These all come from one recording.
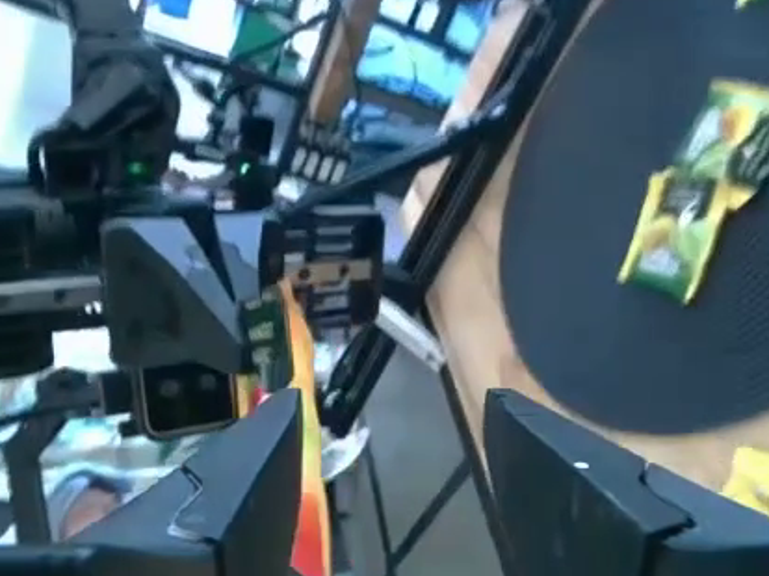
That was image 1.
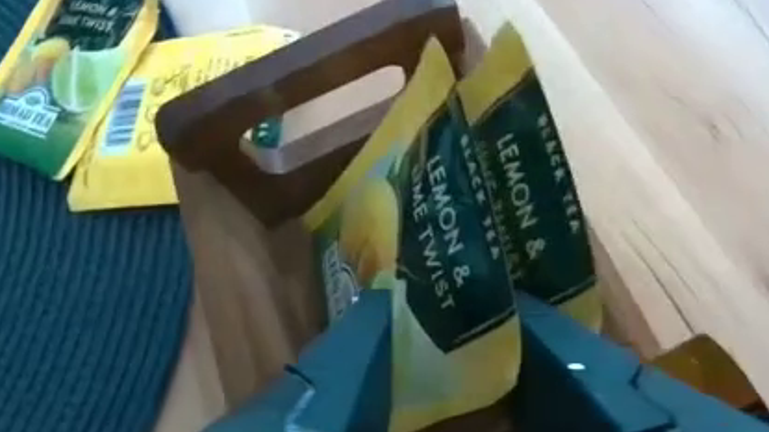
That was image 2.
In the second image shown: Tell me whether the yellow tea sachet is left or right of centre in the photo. Left.
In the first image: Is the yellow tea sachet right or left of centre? Right.
